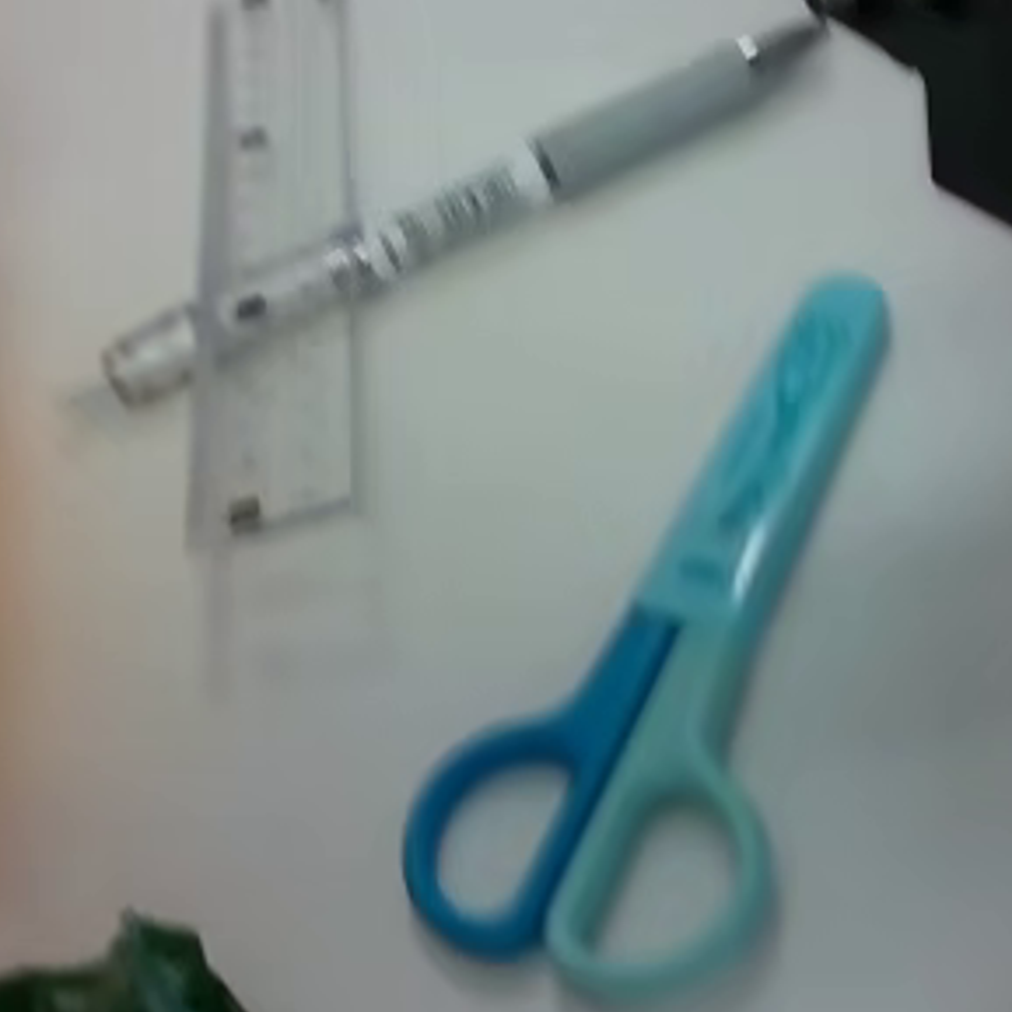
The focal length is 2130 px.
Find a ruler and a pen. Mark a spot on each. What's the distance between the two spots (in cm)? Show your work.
Ruler: at (271, 404), depth ≈ 35.8 cm
Pen: at (576, 159), depth ≈ 37.2 cm
Offset across the image ≈ 6.8 cm
Depth offset = 37.2 − 35.8 = 1.4 cm
Straight-line distance = √(offset across the image² + depth offset²) = √(6.8² + 1.4²) = 6.9 cm
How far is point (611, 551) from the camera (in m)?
0.329
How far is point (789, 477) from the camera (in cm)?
31.8
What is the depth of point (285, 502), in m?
0.334
